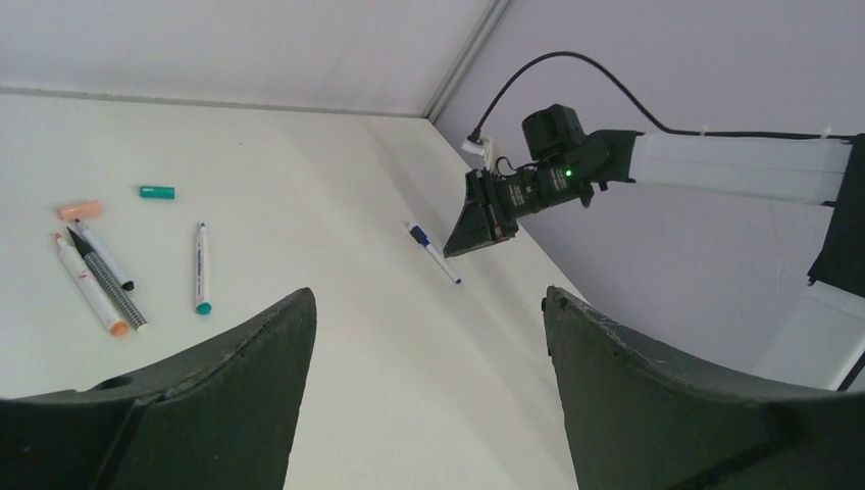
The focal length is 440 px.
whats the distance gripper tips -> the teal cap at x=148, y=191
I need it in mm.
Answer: 423 mm.
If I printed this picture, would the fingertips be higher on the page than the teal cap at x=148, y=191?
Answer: No.
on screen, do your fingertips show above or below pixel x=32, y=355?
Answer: Above.
